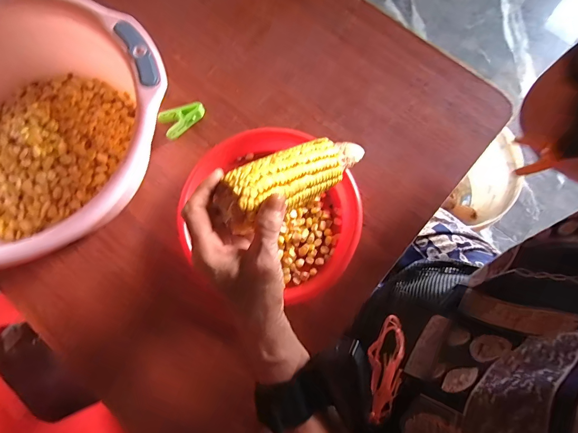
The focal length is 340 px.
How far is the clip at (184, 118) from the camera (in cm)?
44.0
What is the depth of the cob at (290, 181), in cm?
30.8
